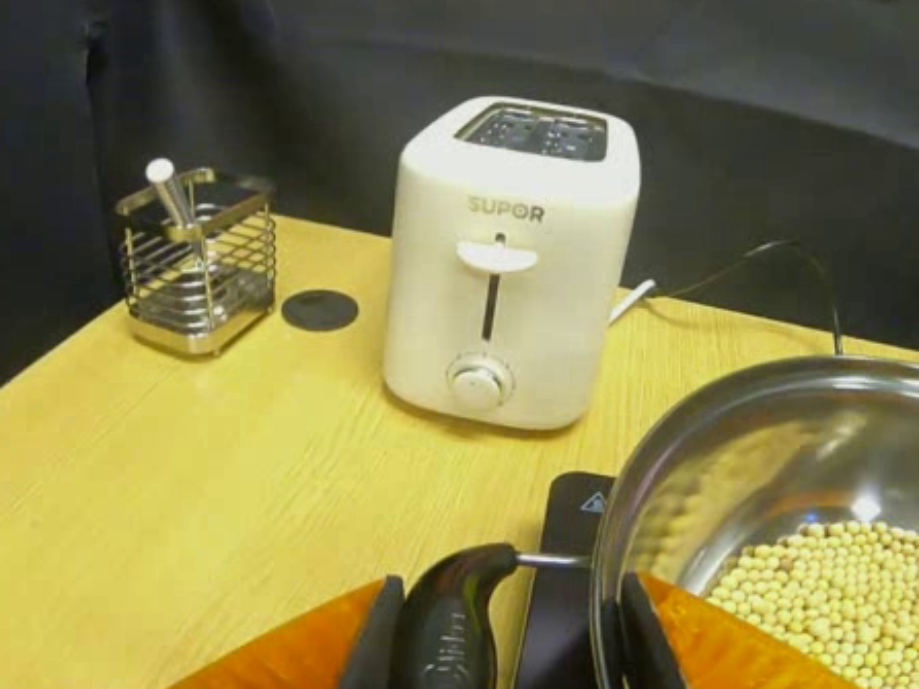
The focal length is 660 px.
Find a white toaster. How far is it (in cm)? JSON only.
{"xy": [512, 210], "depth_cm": 30.7}
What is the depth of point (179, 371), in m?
0.366
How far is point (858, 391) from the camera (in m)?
0.231
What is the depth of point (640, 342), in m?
0.503
